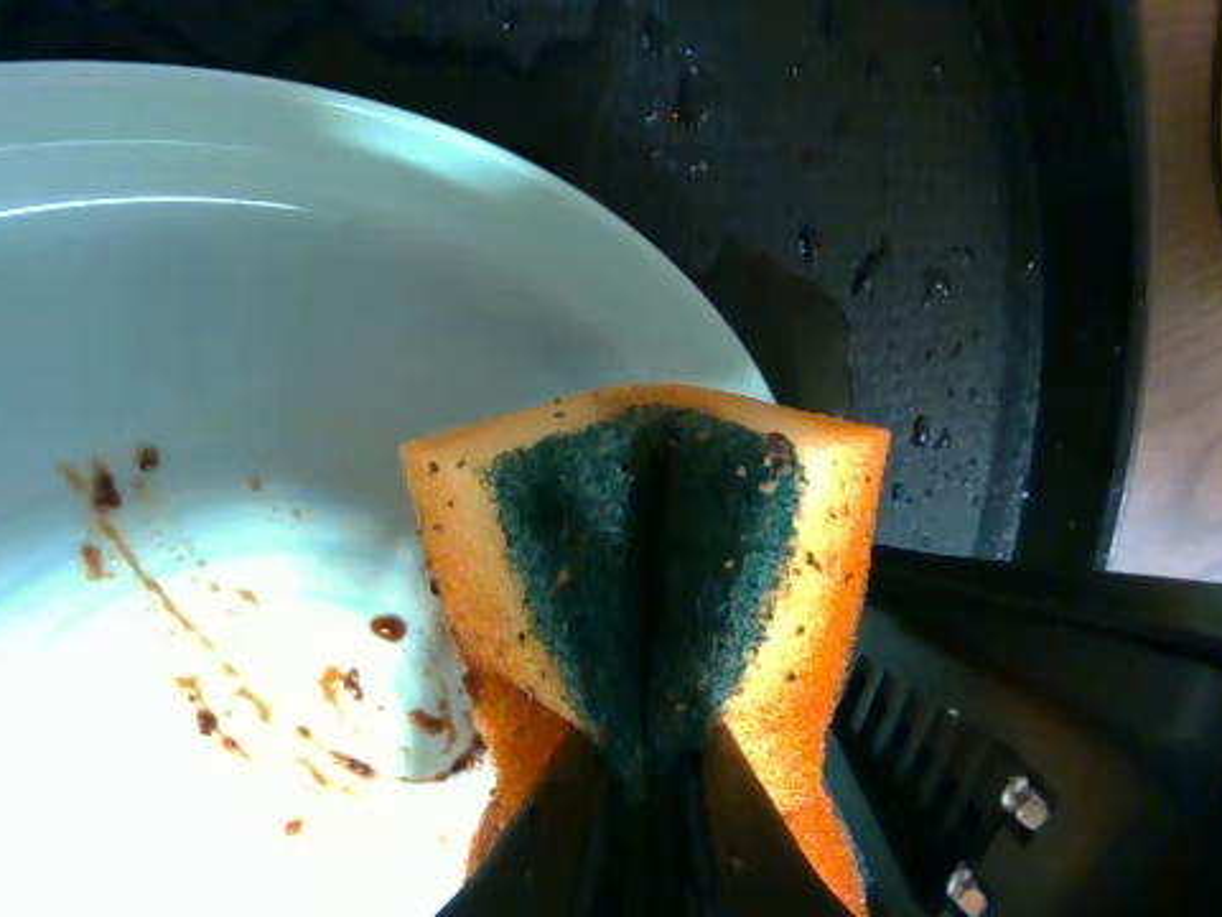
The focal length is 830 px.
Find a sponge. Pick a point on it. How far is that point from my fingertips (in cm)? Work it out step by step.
Where the fingertips would meet: pixel (638, 753), depth ~ 9.5 cm
Sponge: pixel (647, 513), depth ~ 8.3 cm
Ahead = object depth - fingertip depth = 8.3 - 9.5 = -1.2 cm
Right of the fingertips ~ 0.1 cm
Down from the fingertips ~ -2.8 cm
Distance = sqrt(ahead**2 + right**2 + down**2) = sqrt((-1.2)**2 + 0.1**2 + (-2.8)**2) = 3.0 cm
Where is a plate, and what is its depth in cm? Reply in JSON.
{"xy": [194, 278], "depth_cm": 9.5}
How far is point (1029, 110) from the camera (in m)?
0.178
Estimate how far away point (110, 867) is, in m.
0.104
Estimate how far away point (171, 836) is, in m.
0.108
